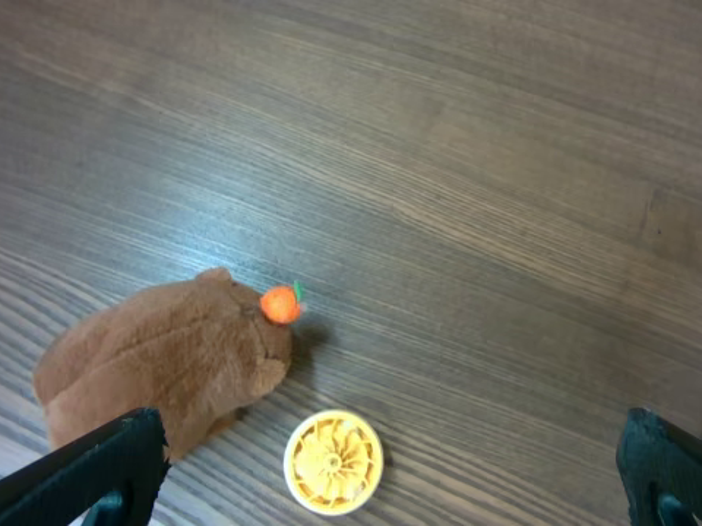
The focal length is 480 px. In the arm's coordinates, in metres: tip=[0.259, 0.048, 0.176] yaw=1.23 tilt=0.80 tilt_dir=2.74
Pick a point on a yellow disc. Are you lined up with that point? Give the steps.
Yellow disc: pixel (332, 460)
Going straight down, the gripper lands at: (372, 431)
Offset right in the picture ~ -0.020 m
Offset up in the picture ~ -0.015 m
Picture right, in the arm's axes = (cos(yaw), sin(yaw)) = (cos(1.23), sin(1.23)) = (0.334, 0.942)
Picture up, in the arm's axes = (-sin(yaw), cos(yaw)) = (-0.942, 0.334)
Move = offset right * picture right + offset up * picture up = -0.020 * (0.334, 0.942) + (-0.015) * (-0.942, 0.334) = (0.007, -0.024) m
Goal = tip + move = (0.259, 0.048) + (0.007, -0.024) = (0.266, 0.024) m
Distance to move = sqrt(0.007**2 + (-0.024)**2) = 0.025 m
Lined up (within 0.02 m)? 0.025 >= 0.02, so no
